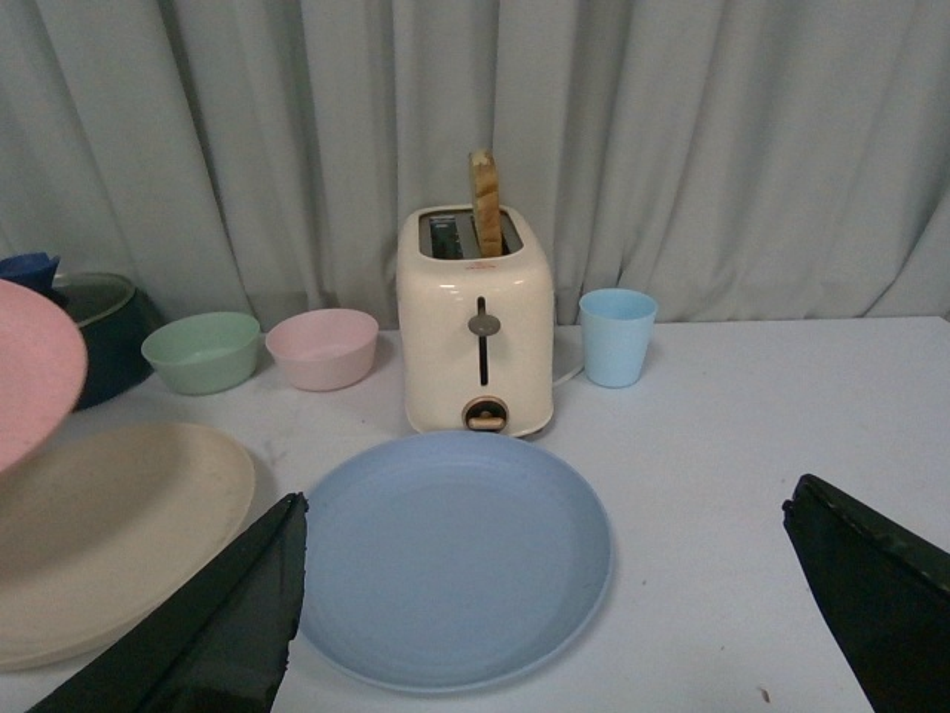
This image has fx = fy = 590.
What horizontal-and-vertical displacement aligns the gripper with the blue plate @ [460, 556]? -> 19 millimetres to the left, 259 millimetres down.
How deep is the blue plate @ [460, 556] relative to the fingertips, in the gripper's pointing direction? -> 219 millimetres.
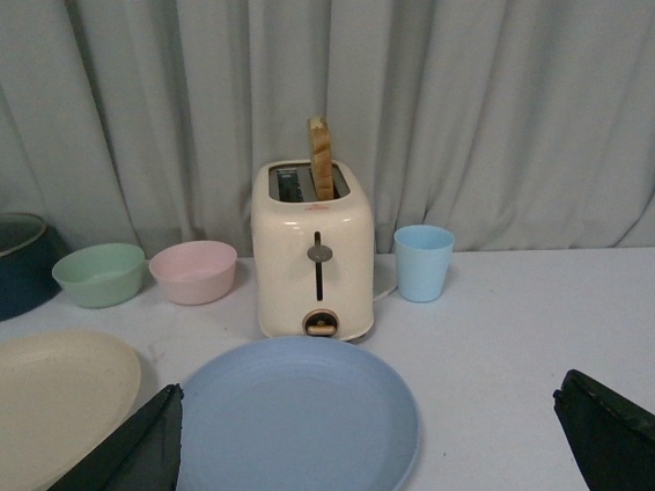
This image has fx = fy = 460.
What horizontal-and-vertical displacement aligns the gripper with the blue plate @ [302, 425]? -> 19 millimetres to the left, 258 millimetres down.
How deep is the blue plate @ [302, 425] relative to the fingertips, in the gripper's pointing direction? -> 228 millimetres.
